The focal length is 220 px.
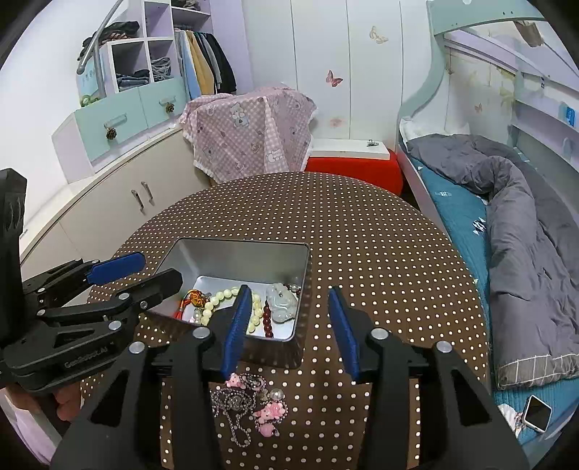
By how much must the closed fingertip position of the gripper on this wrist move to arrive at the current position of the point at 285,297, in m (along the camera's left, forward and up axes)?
(0.004, 0.090, -0.026)

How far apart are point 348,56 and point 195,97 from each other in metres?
1.063

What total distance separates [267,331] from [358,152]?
1.404 m

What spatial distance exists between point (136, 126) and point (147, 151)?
17.0 centimetres

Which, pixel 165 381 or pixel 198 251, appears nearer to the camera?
pixel 165 381

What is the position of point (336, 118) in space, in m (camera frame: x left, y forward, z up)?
(-0.355, 1.489, 0.882)

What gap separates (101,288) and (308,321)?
1.057 ft

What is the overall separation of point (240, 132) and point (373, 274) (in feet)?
3.275

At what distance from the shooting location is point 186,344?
0.067 metres

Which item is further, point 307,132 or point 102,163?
point 307,132

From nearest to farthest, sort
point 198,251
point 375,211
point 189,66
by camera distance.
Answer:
1. point 198,251
2. point 375,211
3. point 189,66

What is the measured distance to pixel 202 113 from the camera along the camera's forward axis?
96.9 cm

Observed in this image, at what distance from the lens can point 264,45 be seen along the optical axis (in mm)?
1183

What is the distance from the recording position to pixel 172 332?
0.176 m

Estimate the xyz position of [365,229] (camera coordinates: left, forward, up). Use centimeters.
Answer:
(-10.8, 30.4, 0.9)

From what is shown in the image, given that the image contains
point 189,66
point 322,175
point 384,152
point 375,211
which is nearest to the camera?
point 375,211

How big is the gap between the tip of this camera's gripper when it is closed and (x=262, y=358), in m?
0.074

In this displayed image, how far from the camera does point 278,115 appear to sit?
995 millimetres

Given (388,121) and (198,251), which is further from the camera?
(388,121)

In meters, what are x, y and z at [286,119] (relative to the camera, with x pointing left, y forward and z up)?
(0.012, 1.104, 0.633)

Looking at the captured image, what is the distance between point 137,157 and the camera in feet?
2.417

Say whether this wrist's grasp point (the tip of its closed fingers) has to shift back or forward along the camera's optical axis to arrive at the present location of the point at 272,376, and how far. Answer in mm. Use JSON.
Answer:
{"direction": "forward", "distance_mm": 40}

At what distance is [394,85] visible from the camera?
1199mm

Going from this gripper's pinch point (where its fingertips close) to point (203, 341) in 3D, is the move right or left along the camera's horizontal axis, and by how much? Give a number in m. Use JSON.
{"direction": "left", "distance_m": 0.032}

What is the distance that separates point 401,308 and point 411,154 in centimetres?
133.0

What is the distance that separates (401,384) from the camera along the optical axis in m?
0.048

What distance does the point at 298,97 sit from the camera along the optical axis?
1.225 meters
